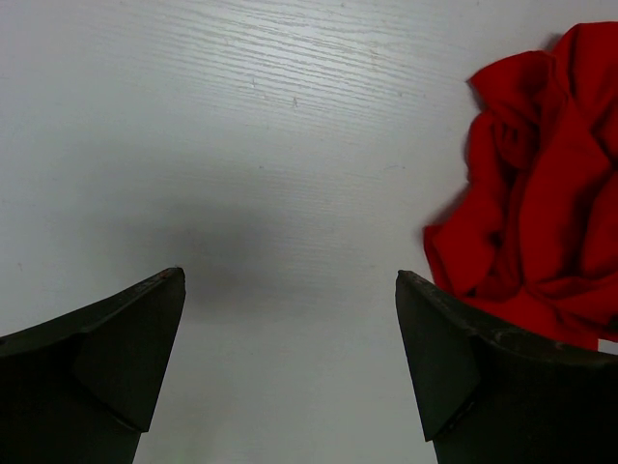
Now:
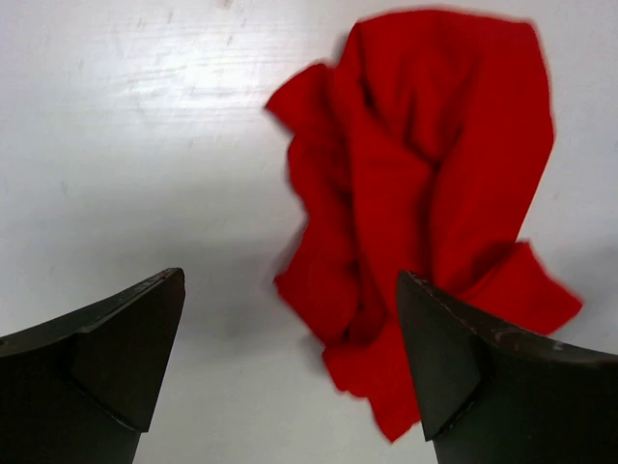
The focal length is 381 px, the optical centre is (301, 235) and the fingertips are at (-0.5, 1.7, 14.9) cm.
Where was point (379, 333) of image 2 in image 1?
[512, 296]
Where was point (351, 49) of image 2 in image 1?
[564, 46]
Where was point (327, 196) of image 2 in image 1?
[494, 171]
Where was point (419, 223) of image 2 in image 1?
[576, 212]
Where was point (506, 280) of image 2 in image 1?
out of view
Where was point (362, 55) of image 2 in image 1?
[573, 52]
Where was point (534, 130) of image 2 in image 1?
out of view
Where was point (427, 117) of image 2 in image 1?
out of view
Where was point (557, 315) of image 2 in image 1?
out of view
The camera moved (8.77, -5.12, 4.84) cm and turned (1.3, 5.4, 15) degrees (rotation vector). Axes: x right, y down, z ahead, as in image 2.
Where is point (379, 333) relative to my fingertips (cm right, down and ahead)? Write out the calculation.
Same point in image 1: (512, 296)
Lens distortion: small
With the camera's turn undone = (512, 296) rotated by (-1.3, -5.4, -15) degrees = (477, 252)
Parallax in x = 477 - 379 = 98 px
Pixels from centre = 477 - 301 = 176 px
Depth = (focal length · move right - pixels from centre · move ahead) / parallax = (381 · 8.77 - 176 · 4.84) / 98 = (3341.37 - 851.84) / 98 = 2489.53 / 98 = 25.4 cm
Right of the camera = (x - centre x) · depth / focal length = (379 - 301) · 25.4 / 381 = 5.2 cm
Down from the camera = (y - centre y) · depth / focal length = (333 - 235) · 25.4 / 381 = 6.5 cm
From the fingertips = (right, down, depth) - fingertips = (5.2, 6.5, 25.4) - (-0.5, 1.7, 14.9) = (5.7, 4.8, 10.5) cm
Is that point where the fingertips would close? no
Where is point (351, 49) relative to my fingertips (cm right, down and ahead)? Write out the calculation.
Same point in image 1: (564, 46)
Lens distortion: small
With the camera's turn undone = (564, 46) rotated by (-1.3, -5.4, -15) degrees = (460, 13)
Parallax in x = 460 - 351 = 109 px
Pixels from centre = 460 - 301 = 159 px
Depth = (focal length · move right - pixels from centre · move ahead) / parallax = (381 · 8.77 - 159 · 4.84) / 109 = (3341.37 - 769.56) / 109 = 2571.81 / 109 = 23.6 cm
Right of the camera = (x - centre x) · depth / focal length = (351 - 301) · 23.6 / 381 = 3.1 cm
Down from the camera = (y - centre y) · depth / focal length = (49 - 235) · 23.6 / 381 = -11.5 cm
From the fingertips = (right, down, depth) - fingertips = (3.1, -11.5, 23.6) - (-0.5, 1.7, 14.9) = (3.6, -13.2, 8.7) cm
Is that point where the fingertips would close? no
